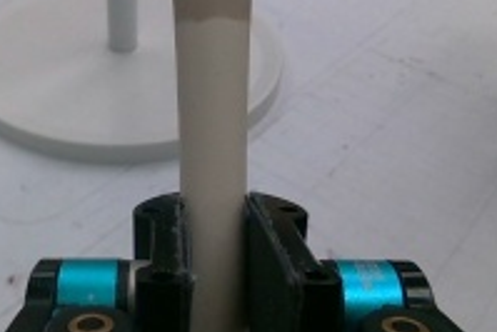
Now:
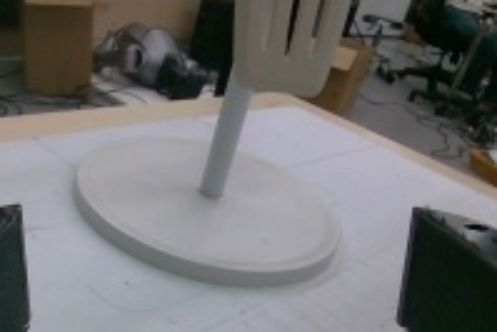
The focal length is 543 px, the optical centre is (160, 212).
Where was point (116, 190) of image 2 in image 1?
[5, 70]
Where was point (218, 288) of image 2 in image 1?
[133, 169]
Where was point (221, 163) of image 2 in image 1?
[122, 8]
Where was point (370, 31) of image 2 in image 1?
out of view
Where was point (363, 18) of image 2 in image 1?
out of view
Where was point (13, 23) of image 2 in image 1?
out of view
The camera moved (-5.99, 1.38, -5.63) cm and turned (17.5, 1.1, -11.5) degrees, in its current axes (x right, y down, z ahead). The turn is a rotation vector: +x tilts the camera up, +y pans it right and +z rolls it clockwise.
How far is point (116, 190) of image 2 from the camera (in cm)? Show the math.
Same point in image 1: (5, 70)
Lens distortion: small
With the camera's turn undone = (5, 70) rotated by (-17.5, -1.1, 11.5) degrees = (14, 210)
Shift in x = 14 − 116 = -102 px
Pixels from centre = 14 − 160 = -146 px
Depth = (focal length × move right − pixels from centre × move ahead) ÷ shift = (543 × (-5.99) − (-146) × (-5.63)) ÷ (-102) = (-3252.57 − 821.98) ÷ (-102) = -4074.55 ÷ (-102) = 39.9 cm
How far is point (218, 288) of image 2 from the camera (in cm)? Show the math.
Same point in image 1: (133, 169)
Lens distortion: small
With the camera's turn undone = (133, 169) rotated by (-17.5, -1.1, 11.5) degrees = (114, 330)
Shift in x = 114 − 218 = -104 px
Pixels from centre = 114 − 160 = -46 px
Depth = (focal length × move right − pixels from centre × move ahead) ÷ shift = (543 × (-5.99) − (-46) × (-5.63)) ÷ (-104) = (-3252.57 − 258.98) ÷ (-104) = -3511.55 ÷ (-104) = 33.8 cm
